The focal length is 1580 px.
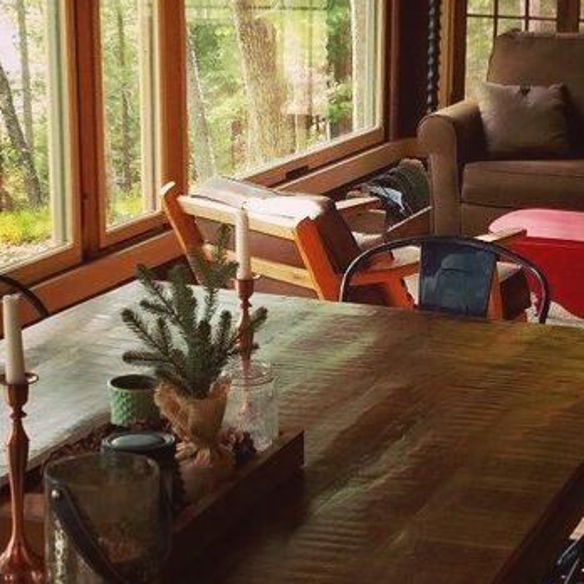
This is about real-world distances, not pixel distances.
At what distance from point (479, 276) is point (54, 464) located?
2022mm

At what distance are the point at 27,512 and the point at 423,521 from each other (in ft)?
1.85

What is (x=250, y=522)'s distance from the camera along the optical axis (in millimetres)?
2346

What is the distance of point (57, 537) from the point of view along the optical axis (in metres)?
2.05

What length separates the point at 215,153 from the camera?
6.62m

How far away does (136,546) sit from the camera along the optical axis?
2.05 metres

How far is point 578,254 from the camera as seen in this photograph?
570 cm

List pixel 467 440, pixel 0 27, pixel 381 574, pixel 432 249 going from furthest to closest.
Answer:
1. pixel 0 27
2. pixel 432 249
3. pixel 467 440
4. pixel 381 574

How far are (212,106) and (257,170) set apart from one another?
551 mm

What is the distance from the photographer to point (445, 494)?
7.97ft

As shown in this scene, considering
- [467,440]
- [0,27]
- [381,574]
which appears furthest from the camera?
[0,27]

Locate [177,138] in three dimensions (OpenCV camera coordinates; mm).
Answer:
(-445, -595, 6139)

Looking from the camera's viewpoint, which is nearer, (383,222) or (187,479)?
(187,479)

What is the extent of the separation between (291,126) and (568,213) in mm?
1652

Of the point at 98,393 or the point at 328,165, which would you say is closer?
the point at 98,393

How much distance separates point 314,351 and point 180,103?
10.1 ft

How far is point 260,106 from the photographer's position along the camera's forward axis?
7008mm

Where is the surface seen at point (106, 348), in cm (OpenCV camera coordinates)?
(-37, 11, 325)

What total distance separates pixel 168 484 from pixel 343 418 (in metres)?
0.74

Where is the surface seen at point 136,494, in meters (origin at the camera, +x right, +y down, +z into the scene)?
(-0.20, 0.26, 2.05)

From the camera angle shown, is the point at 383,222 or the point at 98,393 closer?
the point at 98,393

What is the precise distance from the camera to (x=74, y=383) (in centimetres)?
302

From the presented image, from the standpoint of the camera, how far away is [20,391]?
7.06ft
